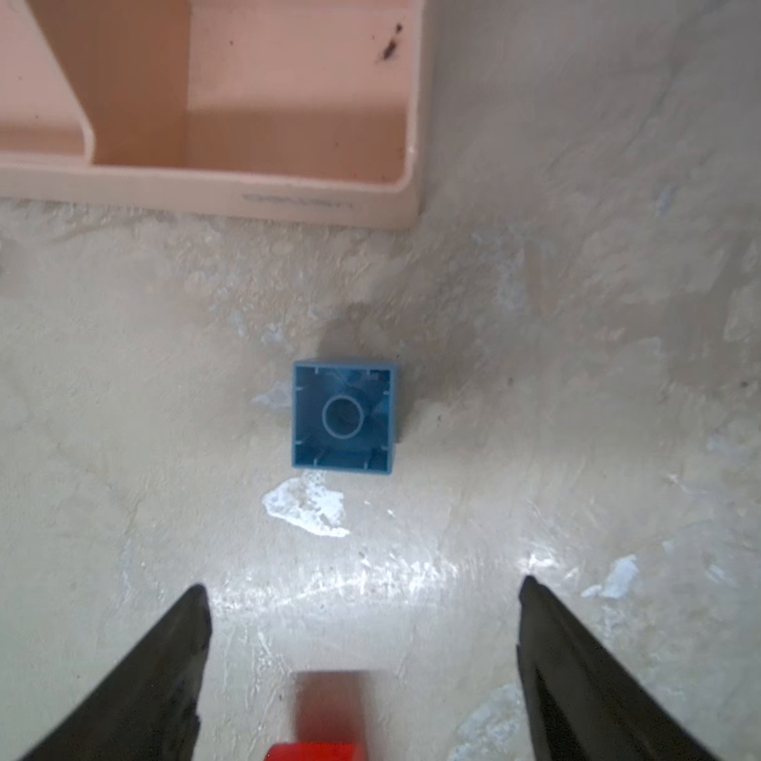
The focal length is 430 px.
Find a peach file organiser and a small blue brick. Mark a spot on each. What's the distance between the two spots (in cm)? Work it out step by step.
Peach file organiser: at (209, 106), depth ≈ 14.2 cm
Small blue brick: at (344, 394), depth ≈ 13.6 cm
Gap across the image ≈ 9.9 cm
Depth gap = 14.2 − 13.6 = 0.6 cm
Distance = √(gap across the image² + depth gap²) = √(9.9² + 0.6²) = 9.9 cm
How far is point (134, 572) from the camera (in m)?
0.177
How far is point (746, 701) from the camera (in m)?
0.149
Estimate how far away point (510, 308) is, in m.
0.147
